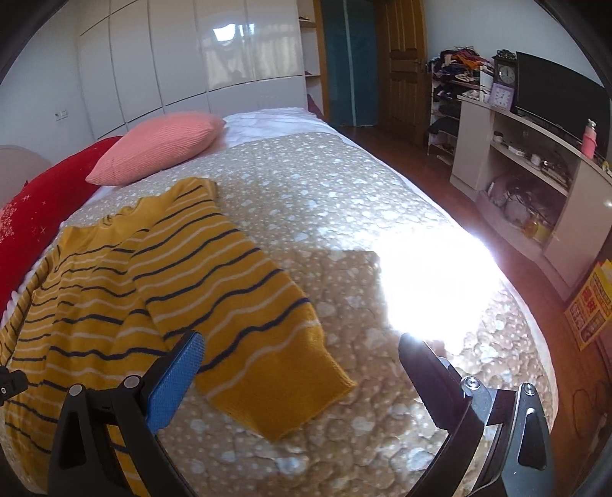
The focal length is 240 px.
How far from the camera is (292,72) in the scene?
1.54 meters

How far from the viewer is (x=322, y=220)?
273 mm

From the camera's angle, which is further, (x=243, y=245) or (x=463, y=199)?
(x=463, y=199)

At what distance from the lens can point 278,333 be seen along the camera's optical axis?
0.545 ft

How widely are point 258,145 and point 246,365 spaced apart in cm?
54.0

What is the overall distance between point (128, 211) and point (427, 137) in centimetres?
247.1

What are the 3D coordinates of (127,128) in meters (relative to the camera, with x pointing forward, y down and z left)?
(1.459, -1.256, 1.616)

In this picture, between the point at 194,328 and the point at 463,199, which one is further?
the point at 463,199

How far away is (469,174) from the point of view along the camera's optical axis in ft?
3.85

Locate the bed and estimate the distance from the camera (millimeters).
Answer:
[344,199], 302 millimeters

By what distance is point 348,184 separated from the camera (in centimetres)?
33.4

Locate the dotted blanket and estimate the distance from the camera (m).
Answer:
(314, 183), 0.340 m

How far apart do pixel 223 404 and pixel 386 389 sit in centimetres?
11.2

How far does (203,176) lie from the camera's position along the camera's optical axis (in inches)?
16.80

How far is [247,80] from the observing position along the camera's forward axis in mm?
1509

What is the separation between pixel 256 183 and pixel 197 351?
1.070ft

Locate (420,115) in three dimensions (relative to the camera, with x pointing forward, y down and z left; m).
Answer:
(1.821, -1.507, -1.217)

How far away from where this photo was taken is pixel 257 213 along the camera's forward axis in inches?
11.91

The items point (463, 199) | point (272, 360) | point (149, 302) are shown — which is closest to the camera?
point (272, 360)
